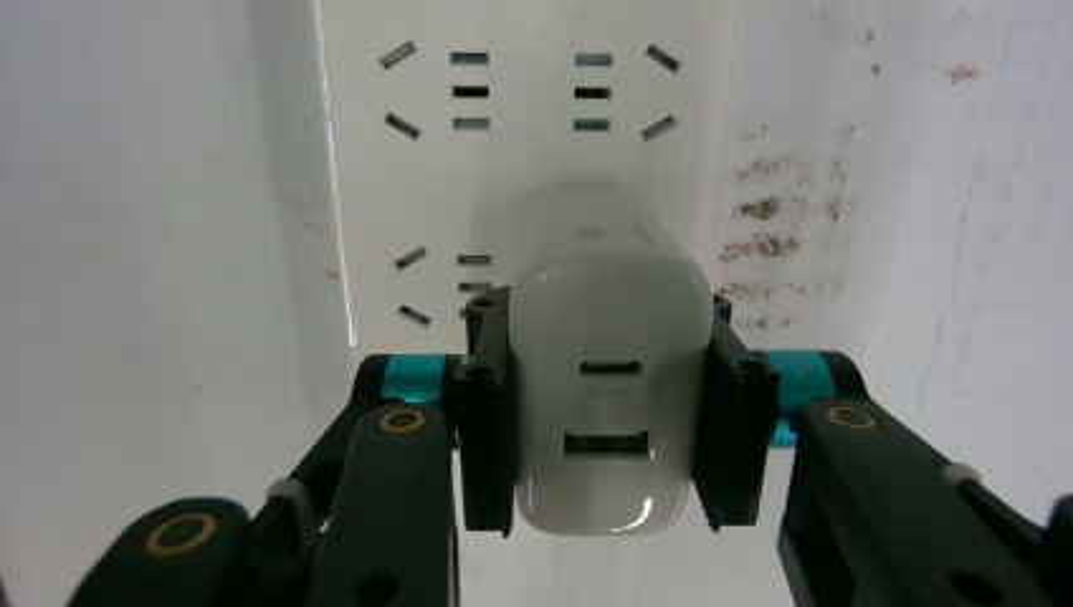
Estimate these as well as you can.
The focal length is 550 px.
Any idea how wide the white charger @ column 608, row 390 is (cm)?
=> 2.9
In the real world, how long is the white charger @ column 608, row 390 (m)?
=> 0.070
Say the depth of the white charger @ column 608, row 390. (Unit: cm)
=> 8.5
